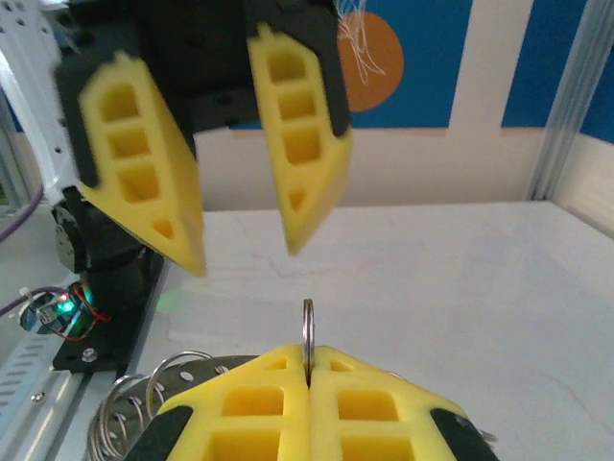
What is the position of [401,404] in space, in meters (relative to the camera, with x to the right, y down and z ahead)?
(0.017, 0.030, 0.065)

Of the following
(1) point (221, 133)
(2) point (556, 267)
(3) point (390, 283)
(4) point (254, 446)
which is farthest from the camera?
(1) point (221, 133)

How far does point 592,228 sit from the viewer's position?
2.123ft

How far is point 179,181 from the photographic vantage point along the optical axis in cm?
11.4

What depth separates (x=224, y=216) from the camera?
652mm

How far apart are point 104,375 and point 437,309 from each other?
0.367 m

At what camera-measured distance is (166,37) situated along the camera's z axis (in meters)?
0.123

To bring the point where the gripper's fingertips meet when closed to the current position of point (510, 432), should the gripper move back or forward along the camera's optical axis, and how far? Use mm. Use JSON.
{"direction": "forward", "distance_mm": 221}

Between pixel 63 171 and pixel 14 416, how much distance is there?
214 millimetres

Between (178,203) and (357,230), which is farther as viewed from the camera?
(357,230)

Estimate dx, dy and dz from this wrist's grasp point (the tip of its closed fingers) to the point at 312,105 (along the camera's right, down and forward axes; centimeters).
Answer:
(0.1, -7.0, 1.7)

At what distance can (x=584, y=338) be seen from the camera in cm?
41.4

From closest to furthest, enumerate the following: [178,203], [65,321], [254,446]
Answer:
[254,446], [178,203], [65,321]

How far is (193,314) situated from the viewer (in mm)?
434

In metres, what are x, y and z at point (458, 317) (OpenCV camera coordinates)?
(0.179, 0.102, 0.440)

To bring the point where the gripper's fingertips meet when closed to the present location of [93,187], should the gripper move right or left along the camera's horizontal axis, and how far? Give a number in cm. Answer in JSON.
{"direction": "left", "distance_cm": 6.0}

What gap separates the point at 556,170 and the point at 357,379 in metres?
0.863

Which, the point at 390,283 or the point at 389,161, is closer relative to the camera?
the point at 390,283

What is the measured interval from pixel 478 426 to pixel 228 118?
1.056 feet

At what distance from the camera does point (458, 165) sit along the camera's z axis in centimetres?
75.7

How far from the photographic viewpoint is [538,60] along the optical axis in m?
0.675

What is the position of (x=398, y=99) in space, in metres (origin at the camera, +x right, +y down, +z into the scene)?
(0.168, -0.236, 0.677)

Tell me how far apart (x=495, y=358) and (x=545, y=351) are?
5.8cm

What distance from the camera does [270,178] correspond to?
71.9cm

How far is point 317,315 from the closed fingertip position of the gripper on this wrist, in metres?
0.349
